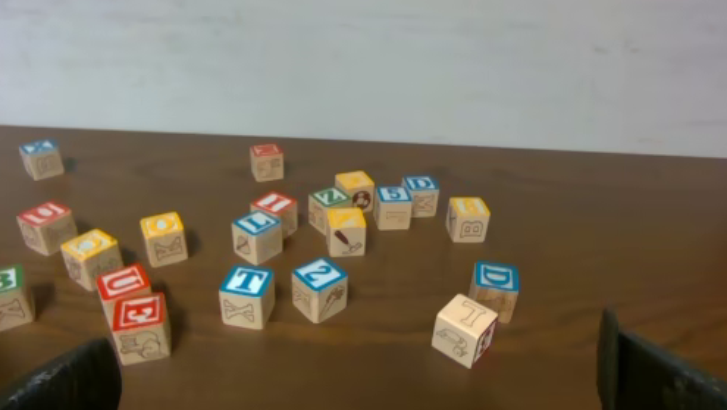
* **the plain pale wall at pixel (360, 34) camera distance:** 56.3cm
* **3D distance between the plain pale wall at pixel (360, 34) and pixel (701, 110):** 45.4cm
* **how much farther pixel (683, 160) is than pixel (551, 347):** 30.4cm
* **camera range to pixel (632, 53):** 58.3cm
* **pixel (69, 300) z-depth:** 34.2cm
